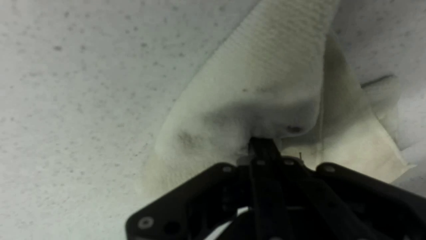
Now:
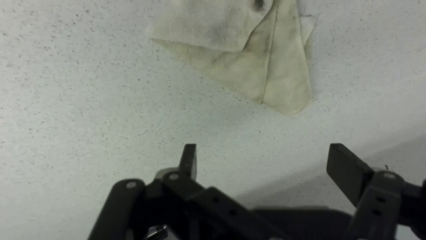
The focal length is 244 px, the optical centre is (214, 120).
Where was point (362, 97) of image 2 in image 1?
out of view
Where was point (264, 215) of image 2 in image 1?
on the gripper
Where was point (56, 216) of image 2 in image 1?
out of view
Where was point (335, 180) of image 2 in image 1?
on the gripper
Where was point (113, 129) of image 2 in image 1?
[82, 158]
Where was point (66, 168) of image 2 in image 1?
[52, 219]
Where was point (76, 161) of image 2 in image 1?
[59, 210]
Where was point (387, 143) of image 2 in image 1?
out of view
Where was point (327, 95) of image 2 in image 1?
out of view
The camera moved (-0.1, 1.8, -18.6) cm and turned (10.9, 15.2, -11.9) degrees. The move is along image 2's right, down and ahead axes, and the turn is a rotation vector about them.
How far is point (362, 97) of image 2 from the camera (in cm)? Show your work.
Match in image 1: out of view, so can't triangulate
Depth by eye ≈ 38.4 cm
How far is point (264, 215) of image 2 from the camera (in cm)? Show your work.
Match in image 1: it moves with the camera, so can't triangulate
Depth by eye ≈ 9.2 cm
